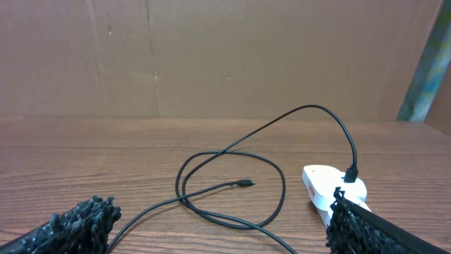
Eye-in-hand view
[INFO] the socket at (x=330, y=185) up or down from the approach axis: down
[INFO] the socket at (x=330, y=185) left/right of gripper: right
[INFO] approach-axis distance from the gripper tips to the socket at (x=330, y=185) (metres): 0.175
